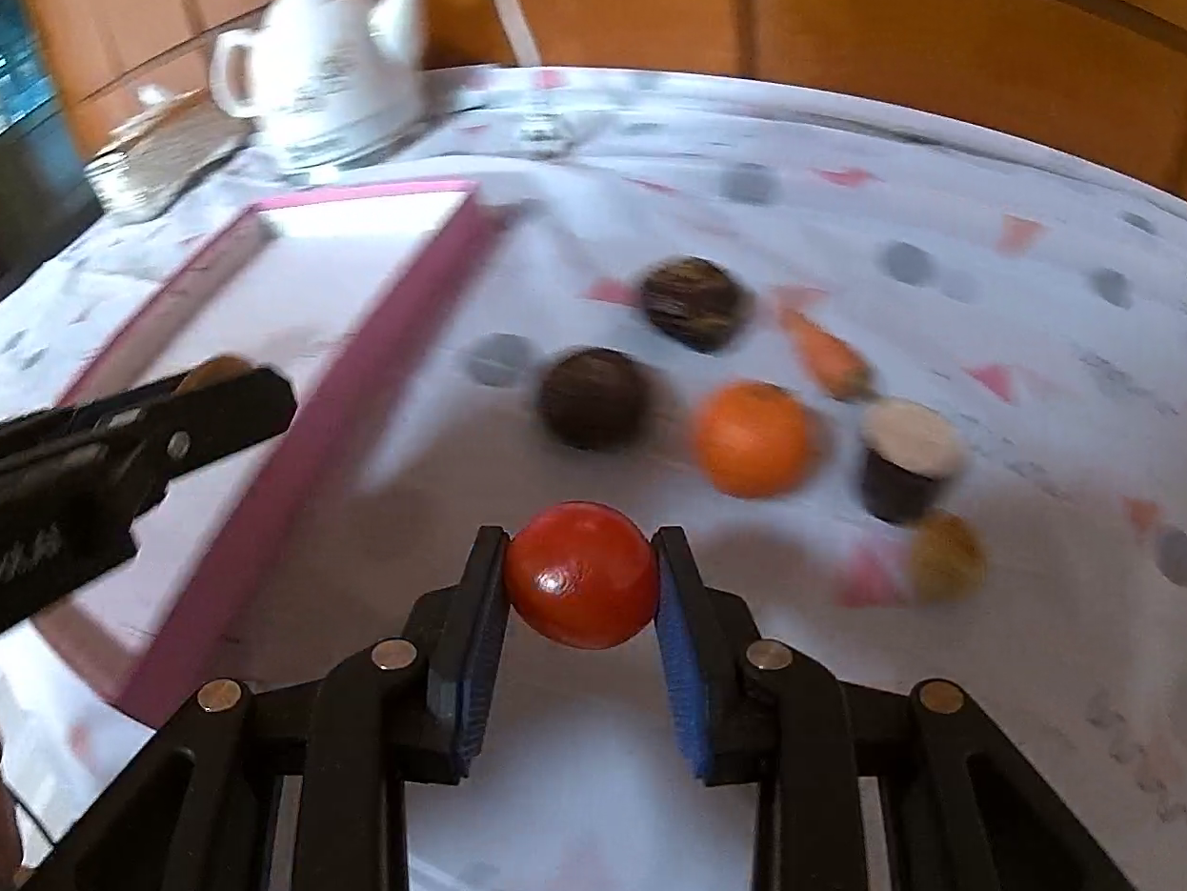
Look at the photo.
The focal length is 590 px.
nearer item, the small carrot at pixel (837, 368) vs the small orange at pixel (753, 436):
small orange
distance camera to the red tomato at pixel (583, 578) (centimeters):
10.0
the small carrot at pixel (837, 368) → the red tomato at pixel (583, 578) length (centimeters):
15.3
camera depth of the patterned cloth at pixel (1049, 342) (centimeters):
22.2
